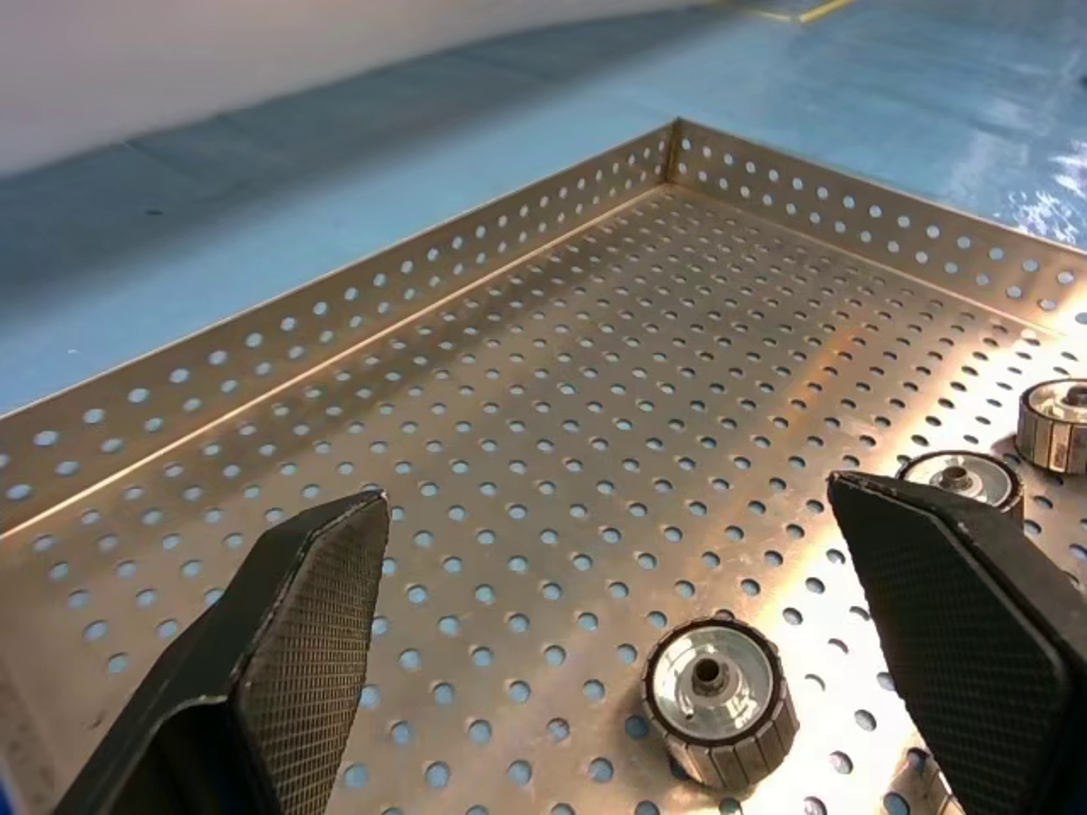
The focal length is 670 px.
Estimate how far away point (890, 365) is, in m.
0.298
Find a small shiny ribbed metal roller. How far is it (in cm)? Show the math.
Location: (1050, 440)
Opposite edges: (1051, 382), (1051, 469)
Size in the image = 469 - 382 = 87 px
Real size ≈ 3.2 cm
Depth = focal length * real size / size in the image = 670 * 3.2 / 87 = 24.6 cm
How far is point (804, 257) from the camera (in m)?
0.359
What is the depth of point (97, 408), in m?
0.228
